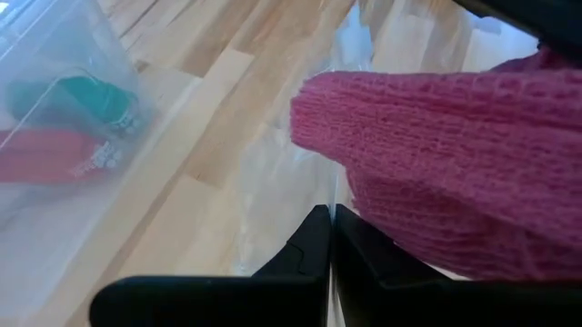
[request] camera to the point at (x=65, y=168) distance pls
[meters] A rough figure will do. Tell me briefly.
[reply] 0.25 m or so.
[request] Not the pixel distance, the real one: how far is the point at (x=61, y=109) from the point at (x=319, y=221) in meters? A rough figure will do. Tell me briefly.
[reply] About 0.26 m apart.
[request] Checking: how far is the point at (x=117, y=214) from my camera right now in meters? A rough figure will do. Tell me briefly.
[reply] Close to 0.26 m.
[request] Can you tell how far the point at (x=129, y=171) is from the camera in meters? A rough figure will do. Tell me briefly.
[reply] Close to 0.28 m.
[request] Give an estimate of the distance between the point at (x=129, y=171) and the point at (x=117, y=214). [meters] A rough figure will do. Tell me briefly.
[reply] Roughly 0.04 m in a straight line.
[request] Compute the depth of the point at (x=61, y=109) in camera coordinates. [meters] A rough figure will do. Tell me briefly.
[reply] Estimated at 0.24 m.
